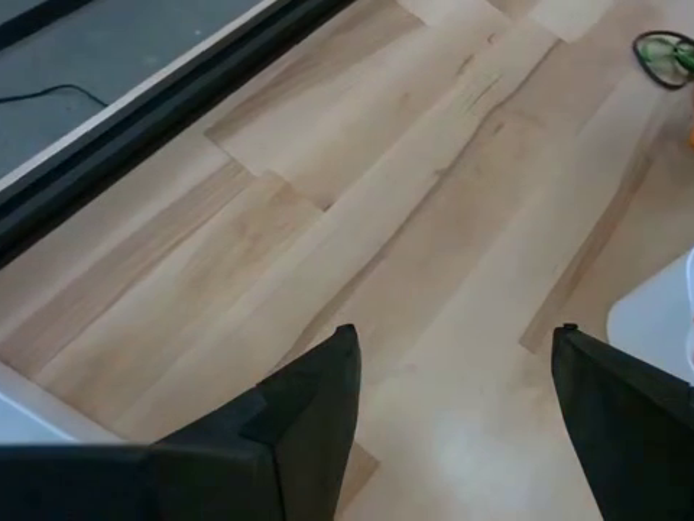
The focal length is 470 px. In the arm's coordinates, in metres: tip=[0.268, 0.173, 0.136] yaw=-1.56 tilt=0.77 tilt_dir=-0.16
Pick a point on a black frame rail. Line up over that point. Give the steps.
Black frame rail: pixel (31, 207)
Spot straight below the gripper: (392, 412)
Offset right in the image ~ -0.185 m
Offset up in the image ~ 0.093 m
Image right, in the arm's axes = (cos(yaw), sin(yaw)) = (cos(-1.56), sin(-1.56)) = (0.011, -1.000)
Image up, in the arm's axes = (-sin(yaw), cos(yaw)) = (1.000, 0.011)
Move = offset right * image right + offset up * image up = -0.185 * (0.011, -1.000) + 0.093 * (1.000, 0.011) = (0.091, 0.186) m
Target = tip + move = (0.268, 0.173) + (0.091, 0.186) = (0.359, 0.359) m
Length of the move = sqrt(0.091**2 + 0.186**2) = 0.207 m
Lined up before the move (within 0.02 m)? 0.207 >= 0.02, so no
